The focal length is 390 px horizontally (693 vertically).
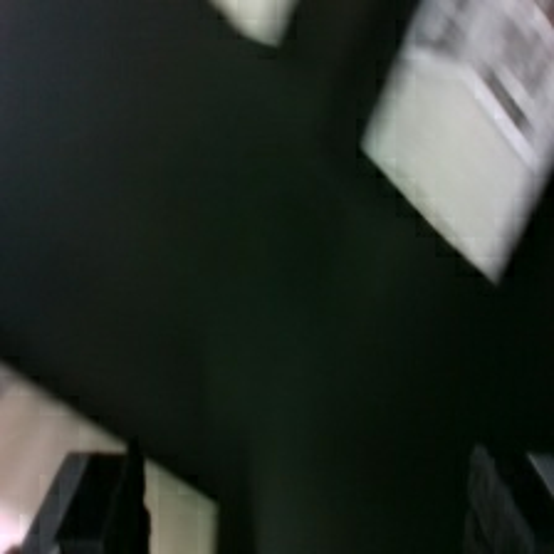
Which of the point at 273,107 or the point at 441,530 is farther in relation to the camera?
the point at 441,530

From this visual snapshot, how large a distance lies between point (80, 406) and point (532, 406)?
0.168m

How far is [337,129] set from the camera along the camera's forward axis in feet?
0.411

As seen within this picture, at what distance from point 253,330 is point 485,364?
3.49 inches

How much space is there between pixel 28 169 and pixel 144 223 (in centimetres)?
3.3

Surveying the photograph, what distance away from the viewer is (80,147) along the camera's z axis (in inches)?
4.50

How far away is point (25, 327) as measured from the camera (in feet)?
0.399

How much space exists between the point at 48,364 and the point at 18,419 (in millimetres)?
14

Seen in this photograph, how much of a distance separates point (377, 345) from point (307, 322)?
2.6 cm

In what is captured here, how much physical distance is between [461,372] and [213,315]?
0.093 meters

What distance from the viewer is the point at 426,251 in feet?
0.449

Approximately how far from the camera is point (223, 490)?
142mm

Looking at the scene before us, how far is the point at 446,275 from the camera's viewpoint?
14.0 cm

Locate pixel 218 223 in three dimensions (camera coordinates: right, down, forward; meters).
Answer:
(-0.020, -0.009, 0.124)

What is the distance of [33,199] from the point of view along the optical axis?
0.115m

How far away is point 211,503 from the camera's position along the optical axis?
143 millimetres

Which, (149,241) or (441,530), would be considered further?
(441,530)

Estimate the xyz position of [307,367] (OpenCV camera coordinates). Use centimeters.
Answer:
(1.0, 1.9, 13.8)

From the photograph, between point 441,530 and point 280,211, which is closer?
point 280,211

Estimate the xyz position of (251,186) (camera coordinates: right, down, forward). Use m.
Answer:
(-0.010, -0.015, 0.124)

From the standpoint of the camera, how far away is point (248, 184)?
0.407ft
